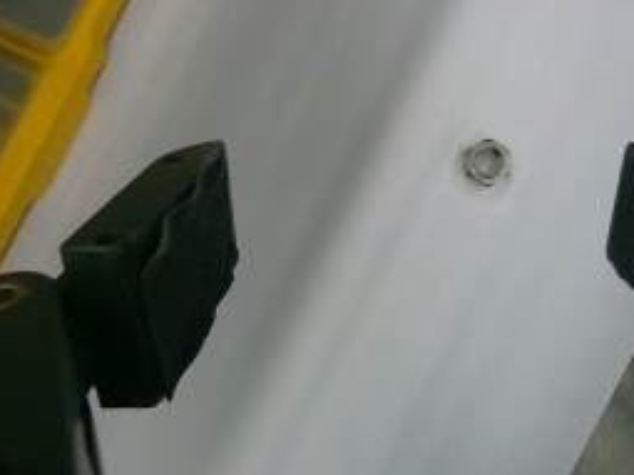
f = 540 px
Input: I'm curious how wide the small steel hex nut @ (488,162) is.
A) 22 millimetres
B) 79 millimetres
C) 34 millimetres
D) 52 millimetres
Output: A
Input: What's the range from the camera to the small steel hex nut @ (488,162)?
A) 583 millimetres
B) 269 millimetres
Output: B
